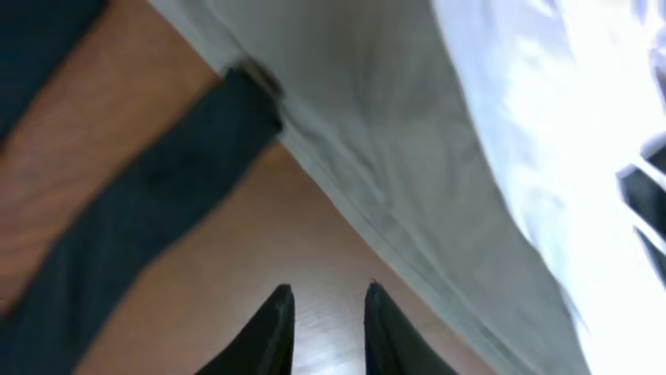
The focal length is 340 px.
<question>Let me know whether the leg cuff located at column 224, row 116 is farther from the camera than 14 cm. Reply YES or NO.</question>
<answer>YES</answer>
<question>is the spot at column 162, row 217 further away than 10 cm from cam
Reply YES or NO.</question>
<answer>YES</answer>
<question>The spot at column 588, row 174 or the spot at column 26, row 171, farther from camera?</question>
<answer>spot at column 26, row 171</answer>
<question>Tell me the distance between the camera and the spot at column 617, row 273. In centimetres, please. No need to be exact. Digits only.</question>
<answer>22</answer>
